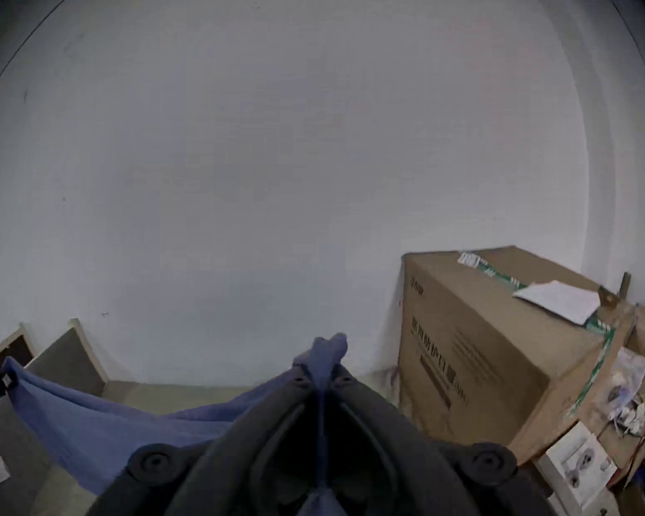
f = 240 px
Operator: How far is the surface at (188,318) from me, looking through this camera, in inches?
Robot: roughly 30.1 in
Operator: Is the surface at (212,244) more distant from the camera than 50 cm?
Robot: yes
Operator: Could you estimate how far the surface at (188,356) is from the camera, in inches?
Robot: roughly 32.0 in
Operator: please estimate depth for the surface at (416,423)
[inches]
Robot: roughly 24.7 in
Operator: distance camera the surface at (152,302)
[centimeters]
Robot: roughly 73.8 cm
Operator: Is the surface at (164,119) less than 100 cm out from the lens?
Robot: yes
